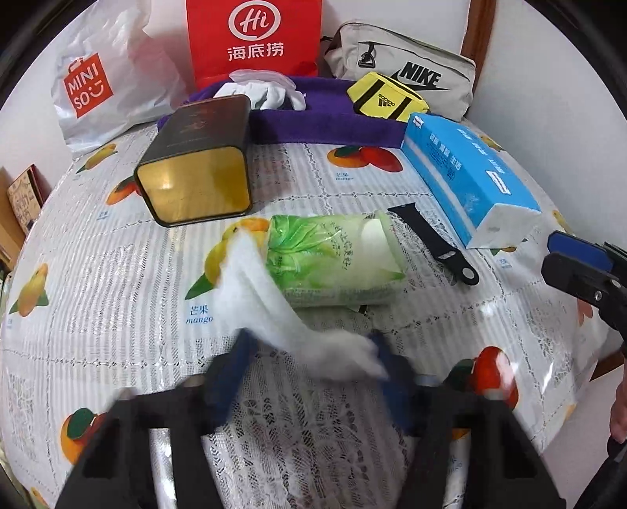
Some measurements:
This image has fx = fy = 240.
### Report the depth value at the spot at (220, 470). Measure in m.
0.076 meters from the camera.

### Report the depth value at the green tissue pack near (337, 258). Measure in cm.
Looks like 12.2 centimeters.

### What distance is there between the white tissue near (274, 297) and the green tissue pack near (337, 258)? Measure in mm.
That's roughly 37 millimeters.

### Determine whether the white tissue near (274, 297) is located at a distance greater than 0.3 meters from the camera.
No.

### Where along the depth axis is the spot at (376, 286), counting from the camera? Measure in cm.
Looks like 11.6 centimeters.

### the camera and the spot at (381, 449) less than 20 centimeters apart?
Yes.

